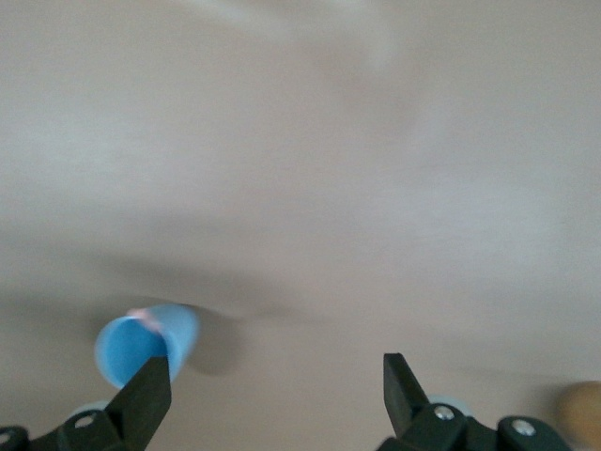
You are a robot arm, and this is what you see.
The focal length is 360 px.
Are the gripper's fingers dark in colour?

Yes, they are black

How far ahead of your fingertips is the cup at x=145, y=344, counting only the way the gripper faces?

Approximately 256 mm

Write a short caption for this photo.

Robot gripper near a blue cup

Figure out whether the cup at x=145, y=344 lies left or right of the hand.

Left

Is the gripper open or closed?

Open

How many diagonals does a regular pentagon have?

A regular pentagon has five diagonals.

